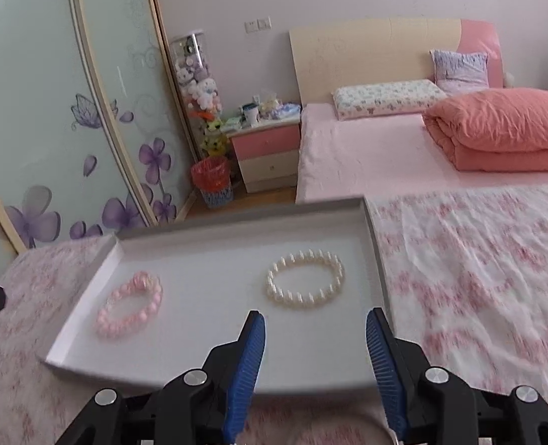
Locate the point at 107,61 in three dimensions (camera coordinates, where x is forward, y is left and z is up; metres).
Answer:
(1.324, 0.919, 0.859)

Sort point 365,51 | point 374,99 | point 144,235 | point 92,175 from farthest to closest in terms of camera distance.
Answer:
point 365,51, point 374,99, point 92,175, point 144,235

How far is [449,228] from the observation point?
0.280 meters

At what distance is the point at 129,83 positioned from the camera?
153.9 cm

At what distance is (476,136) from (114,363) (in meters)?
1.071

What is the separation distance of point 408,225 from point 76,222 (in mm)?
1317

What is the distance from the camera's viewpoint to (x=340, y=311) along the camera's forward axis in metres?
0.233

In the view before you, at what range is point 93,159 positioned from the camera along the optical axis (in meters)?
1.287

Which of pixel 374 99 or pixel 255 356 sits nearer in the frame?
pixel 255 356

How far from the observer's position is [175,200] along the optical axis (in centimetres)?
199.2

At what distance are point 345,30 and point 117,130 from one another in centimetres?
148.7

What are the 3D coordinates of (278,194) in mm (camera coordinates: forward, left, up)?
(1976, -29, 178)

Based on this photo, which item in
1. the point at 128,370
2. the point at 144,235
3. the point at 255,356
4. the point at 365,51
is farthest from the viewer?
the point at 365,51

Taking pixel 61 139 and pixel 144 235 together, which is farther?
pixel 61 139

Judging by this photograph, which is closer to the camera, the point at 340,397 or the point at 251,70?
the point at 340,397

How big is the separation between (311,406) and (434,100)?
1.725 meters

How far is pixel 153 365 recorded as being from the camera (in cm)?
22.8

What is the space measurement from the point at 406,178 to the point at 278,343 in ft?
2.982

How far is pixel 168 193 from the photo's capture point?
1914 millimetres

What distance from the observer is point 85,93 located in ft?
3.963

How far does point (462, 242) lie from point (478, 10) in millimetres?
2280

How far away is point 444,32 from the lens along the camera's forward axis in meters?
1.552

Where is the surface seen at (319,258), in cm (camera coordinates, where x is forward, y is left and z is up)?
(28.2, -4.2, -3.3)
